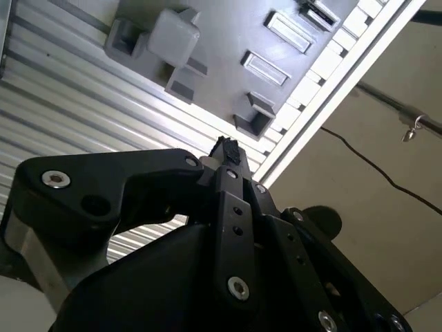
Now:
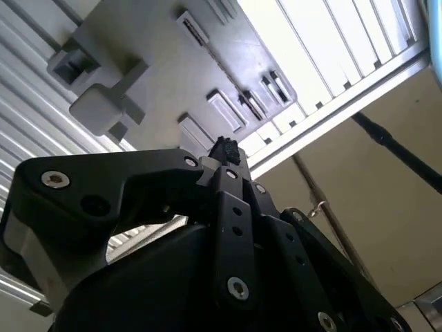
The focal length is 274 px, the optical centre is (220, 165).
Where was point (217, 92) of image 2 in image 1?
[275, 12]
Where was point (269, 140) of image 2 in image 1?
[345, 53]
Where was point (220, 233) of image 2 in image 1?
on the gripper
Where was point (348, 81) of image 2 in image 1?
out of view
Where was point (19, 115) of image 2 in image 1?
[93, 113]
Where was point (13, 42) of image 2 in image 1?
[69, 41]
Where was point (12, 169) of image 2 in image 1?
hidden
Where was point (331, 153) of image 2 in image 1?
[396, 84]
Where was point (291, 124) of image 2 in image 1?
[366, 23]
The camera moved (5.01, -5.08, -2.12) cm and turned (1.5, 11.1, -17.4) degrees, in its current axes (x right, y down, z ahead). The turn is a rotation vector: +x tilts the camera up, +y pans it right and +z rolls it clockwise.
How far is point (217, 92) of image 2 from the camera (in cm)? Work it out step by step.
Match in image 1: (275, 12)
Lens distortion: small
Corrected for the turn = (275, 12) rotated by (-1.5, -11.1, 17.4) degrees = (262, 41)
Parallax in y = 41 - 92 = -51 px
Pixels from centre = 41 - 165 = -124 px
Depth = (focal length · move down - pixels from centre · move ahead) / parallax = (274 · (-5.08) - (-124) · (-2.12)) / (-51) = (-1391.92 - 262.88) / (-51) = -1654.8 / (-51) = 32.4 cm
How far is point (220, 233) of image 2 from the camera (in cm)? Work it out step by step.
Match in image 1: it moves with the camera, so can't triangulate
Depth ≈ 7.8 cm
